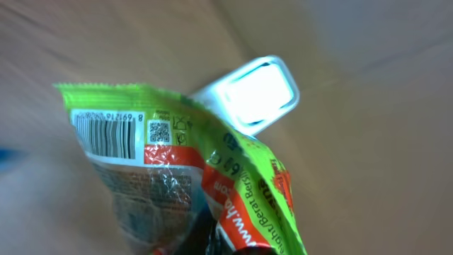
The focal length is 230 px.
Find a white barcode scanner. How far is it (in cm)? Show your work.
Position in the image: (253, 95)
Edges: (232, 71), (266, 127)
Span in the image = sqrt((266 - 232)^2 + (127 - 71)^2) = 66 px
True span ≈ 9.3 cm
Distance from the camera = focal length * true span / span in the image = 230 * 9.3 / 66 = 32.4 cm
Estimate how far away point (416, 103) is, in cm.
32.5
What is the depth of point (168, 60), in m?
0.340
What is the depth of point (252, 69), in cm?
32.6
